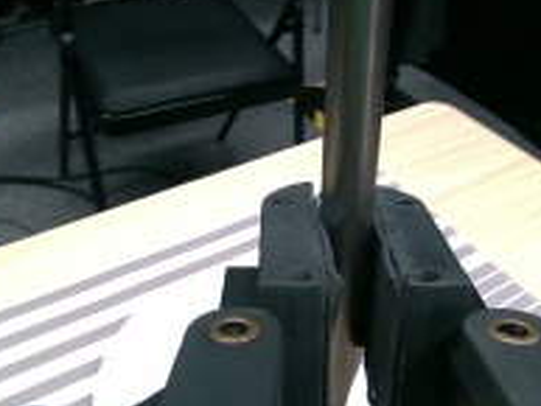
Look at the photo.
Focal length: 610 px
Operator: Would you say the shaft at column 354, row 40 lies more than 1.6 inches from where the camera is? Write 1 for yes and 0 for no.
Robot: 1
Operator: Looking at this photo, what's the depth of point column 444, row 23? Tell me briefly.
Robot: Around 61.9 inches.
Operator: Which is farther out, point column 348, row 287 or point column 228, row 105? Tell me briefly.
Robot: I'd go with point column 228, row 105.
